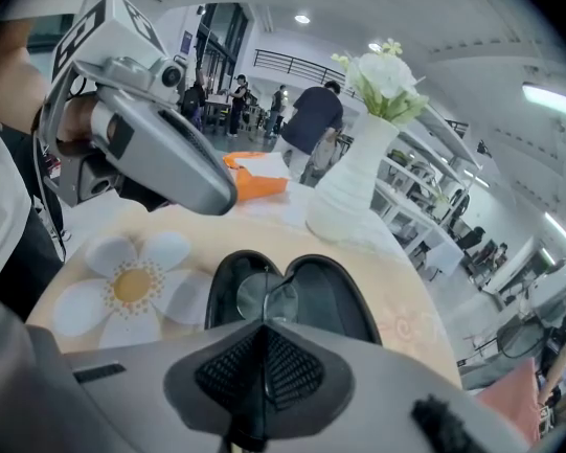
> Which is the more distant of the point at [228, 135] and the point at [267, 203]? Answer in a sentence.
My answer is the point at [228, 135].
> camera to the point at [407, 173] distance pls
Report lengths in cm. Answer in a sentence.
I'd say 180.4 centimetres.
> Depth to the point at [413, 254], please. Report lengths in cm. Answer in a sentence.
The depth is 238.3 centimetres.
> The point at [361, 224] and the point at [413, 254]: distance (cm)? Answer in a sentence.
It comes to 295.5 centimetres.
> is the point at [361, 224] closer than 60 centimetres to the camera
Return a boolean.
True
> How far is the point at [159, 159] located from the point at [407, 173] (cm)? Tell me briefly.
About 254.9 centimetres.
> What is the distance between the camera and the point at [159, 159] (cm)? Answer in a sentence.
That's 6.6 centimetres.
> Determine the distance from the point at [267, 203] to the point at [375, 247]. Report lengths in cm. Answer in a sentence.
I get 25.7 centimetres.
